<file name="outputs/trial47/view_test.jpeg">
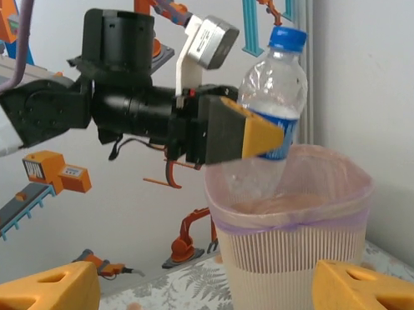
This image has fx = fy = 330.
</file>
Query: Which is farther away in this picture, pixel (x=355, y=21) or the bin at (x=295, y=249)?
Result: Pixel (x=355, y=21).
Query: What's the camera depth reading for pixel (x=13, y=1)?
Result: Approximately 585 millimeters.
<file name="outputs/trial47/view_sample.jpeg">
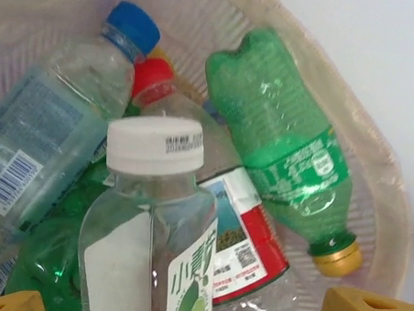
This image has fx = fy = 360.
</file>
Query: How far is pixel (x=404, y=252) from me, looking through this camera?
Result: Approximately 222 millimeters.
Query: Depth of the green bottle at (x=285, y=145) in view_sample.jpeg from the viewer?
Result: Approximately 213 millimeters.
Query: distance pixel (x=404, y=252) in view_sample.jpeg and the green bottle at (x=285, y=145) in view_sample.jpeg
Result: Approximately 97 millimeters.
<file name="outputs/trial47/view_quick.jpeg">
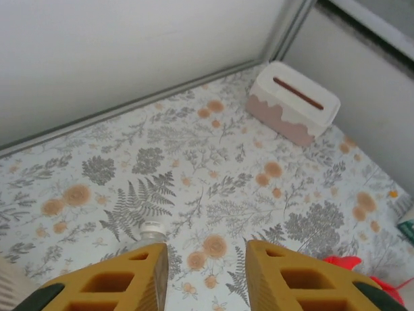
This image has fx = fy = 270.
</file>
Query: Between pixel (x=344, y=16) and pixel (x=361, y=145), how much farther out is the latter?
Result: Approximately 106 millimeters.
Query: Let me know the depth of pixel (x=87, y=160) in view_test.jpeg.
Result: Approximately 717 millimeters.
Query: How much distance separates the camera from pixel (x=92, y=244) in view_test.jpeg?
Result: Approximately 776 millimeters.
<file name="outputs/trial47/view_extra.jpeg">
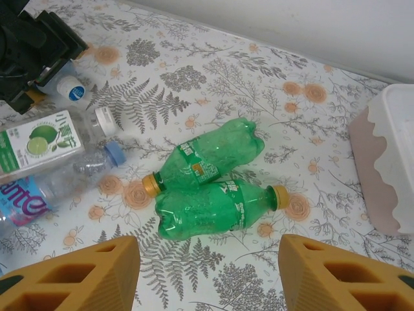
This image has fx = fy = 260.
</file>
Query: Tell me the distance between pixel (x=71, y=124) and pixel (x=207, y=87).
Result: Approximately 208 millimeters.
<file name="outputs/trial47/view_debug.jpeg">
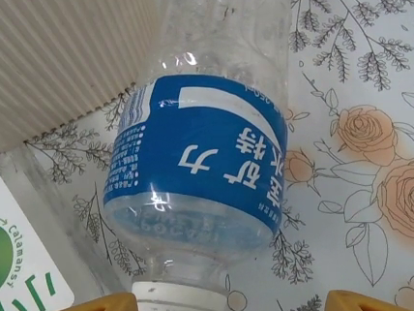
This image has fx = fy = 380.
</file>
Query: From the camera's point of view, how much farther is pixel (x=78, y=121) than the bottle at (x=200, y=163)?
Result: Approximately 98 millimeters.
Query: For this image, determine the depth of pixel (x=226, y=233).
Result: Approximately 119 millimeters.
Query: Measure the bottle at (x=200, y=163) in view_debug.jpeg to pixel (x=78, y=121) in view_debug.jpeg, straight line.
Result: Approximately 121 millimeters.
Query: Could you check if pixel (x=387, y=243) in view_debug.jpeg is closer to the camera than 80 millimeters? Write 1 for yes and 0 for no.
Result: 0
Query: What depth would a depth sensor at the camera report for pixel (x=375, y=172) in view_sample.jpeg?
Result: Approximately 244 millimeters.
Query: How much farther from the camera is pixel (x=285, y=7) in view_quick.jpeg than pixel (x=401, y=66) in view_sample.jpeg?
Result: 247 millimeters.
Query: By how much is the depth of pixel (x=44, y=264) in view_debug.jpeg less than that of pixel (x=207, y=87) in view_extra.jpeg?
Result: 289 millimeters.
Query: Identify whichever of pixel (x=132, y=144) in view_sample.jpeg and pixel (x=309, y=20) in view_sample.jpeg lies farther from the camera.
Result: Pixel (x=309, y=20) in view_sample.jpeg.
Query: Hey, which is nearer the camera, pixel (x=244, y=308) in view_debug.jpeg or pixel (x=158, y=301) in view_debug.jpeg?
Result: Pixel (x=158, y=301) in view_debug.jpeg.
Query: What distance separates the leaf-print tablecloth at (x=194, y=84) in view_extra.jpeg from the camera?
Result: Approximately 419 millimeters.
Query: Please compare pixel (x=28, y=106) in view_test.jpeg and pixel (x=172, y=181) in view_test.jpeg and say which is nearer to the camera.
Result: Pixel (x=28, y=106) in view_test.jpeg.
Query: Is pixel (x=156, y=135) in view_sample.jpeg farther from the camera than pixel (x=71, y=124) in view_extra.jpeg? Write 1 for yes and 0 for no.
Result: 0
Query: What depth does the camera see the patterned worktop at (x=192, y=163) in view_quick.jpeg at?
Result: Approximately 537 millimeters.
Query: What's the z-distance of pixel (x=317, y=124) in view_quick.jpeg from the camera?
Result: Approximately 560 millimeters.
